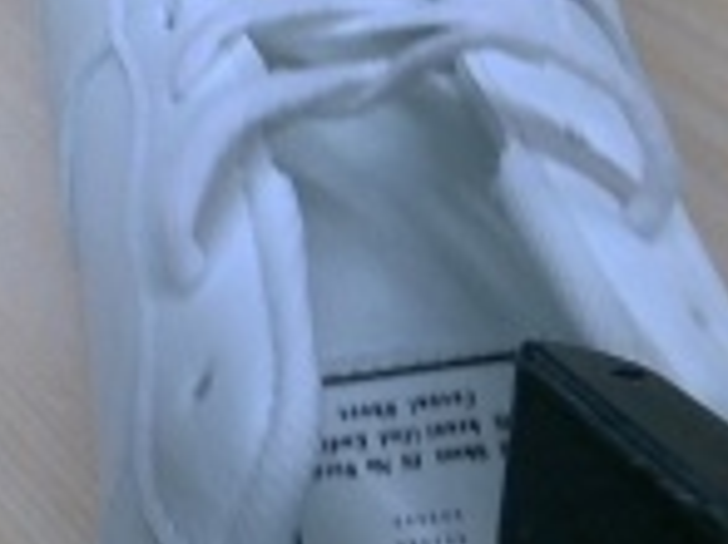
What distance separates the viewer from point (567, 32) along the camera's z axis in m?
0.158

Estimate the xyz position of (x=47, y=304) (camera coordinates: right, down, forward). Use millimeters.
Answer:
(-65, 6, 214)

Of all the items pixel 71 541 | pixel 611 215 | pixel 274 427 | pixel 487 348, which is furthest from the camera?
pixel 71 541

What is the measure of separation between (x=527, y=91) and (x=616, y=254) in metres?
0.030

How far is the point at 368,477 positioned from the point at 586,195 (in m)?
0.046

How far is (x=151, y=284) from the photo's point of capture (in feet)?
0.406

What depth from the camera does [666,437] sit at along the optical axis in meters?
0.086

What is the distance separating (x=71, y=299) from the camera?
215 millimetres

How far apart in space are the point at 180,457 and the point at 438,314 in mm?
54

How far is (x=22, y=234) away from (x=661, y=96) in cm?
13.5

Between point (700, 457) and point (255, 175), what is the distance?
58mm

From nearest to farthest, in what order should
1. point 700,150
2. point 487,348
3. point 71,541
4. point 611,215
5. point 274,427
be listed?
point 274,427
point 611,215
point 487,348
point 71,541
point 700,150

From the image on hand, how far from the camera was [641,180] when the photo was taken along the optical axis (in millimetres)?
134

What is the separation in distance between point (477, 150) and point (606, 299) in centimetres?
6.0

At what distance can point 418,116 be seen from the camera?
155 mm

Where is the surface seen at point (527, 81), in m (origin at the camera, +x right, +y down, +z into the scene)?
(0.019, -0.023, 0.144)

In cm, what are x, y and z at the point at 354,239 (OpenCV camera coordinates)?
(-0.2, -0.4, 15.3)

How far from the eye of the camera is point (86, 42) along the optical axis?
165mm

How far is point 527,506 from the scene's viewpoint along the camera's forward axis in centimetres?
10.0

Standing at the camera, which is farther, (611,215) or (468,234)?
(468,234)

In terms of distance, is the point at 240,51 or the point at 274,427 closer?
the point at 274,427

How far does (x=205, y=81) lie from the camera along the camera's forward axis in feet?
0.453
